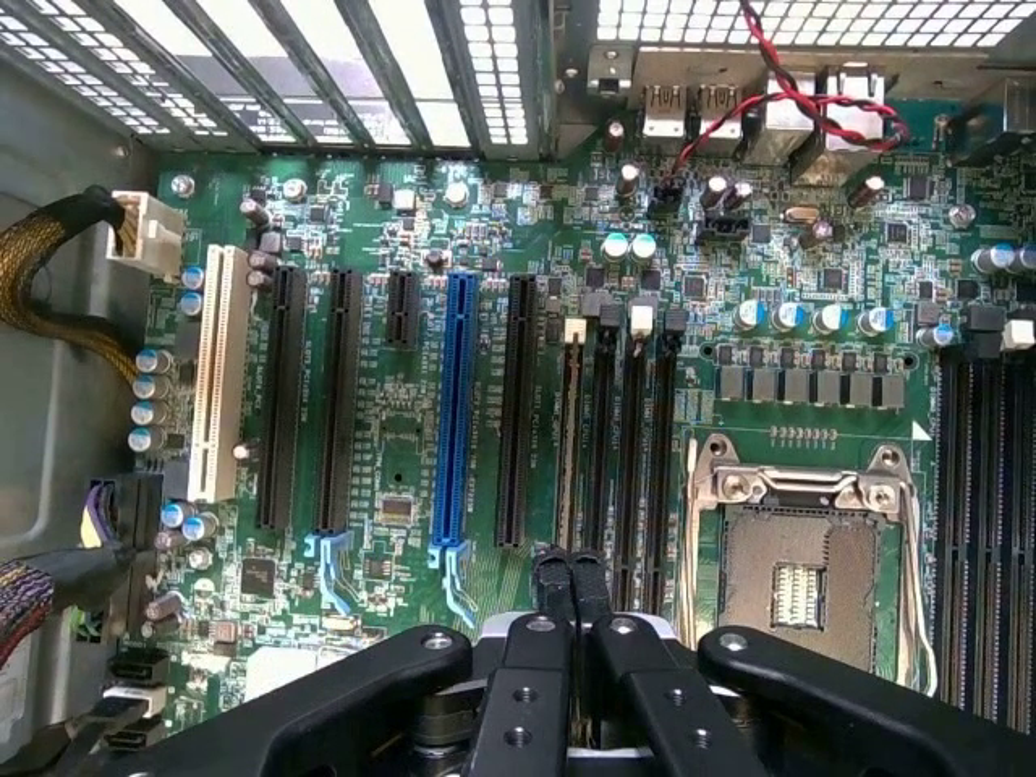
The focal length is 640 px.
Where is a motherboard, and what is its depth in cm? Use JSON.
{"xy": [429, 371], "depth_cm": 22.2}
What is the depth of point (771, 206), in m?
0.217
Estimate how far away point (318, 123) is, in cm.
20.7
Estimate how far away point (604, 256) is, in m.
0.217
